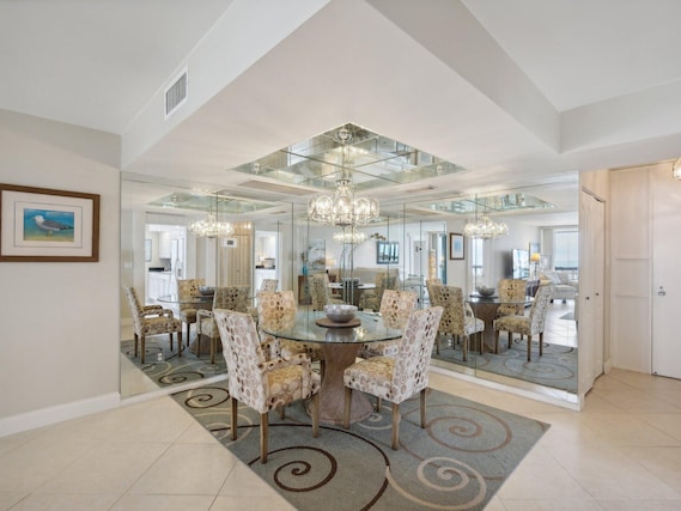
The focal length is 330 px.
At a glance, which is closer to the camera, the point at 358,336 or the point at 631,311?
the point at 358,336

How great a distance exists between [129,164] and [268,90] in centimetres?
218

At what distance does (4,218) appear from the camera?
2.77 metres

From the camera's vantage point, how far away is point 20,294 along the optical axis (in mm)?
2849

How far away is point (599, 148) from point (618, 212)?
2319mm

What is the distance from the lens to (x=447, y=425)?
2.77m

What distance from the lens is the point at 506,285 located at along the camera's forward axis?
3950 mm

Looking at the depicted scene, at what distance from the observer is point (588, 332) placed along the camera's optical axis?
331cm

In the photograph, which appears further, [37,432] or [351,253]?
[351,253]

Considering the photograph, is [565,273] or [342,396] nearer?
[342,396]

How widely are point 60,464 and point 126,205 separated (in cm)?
224

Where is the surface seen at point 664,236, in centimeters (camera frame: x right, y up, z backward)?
(397, 23, -383)

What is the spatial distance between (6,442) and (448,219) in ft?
16.2

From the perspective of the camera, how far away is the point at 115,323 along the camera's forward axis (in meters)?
3.32

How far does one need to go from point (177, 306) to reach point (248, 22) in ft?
11.1

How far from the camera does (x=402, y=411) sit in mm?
3037

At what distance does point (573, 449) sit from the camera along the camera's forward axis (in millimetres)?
2403

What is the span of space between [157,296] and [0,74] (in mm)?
2246

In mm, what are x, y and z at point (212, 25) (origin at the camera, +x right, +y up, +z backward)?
(-702, 1267, -1819)

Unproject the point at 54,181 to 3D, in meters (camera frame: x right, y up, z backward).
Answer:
(-2.55, 0.66, -3.00)

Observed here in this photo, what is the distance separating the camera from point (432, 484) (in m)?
2.05

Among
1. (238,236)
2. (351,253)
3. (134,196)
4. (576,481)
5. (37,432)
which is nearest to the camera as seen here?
(576,481)

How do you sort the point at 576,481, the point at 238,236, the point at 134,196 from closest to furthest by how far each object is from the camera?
the point at 576,481 → the point at 134,196 → the point at 238,236
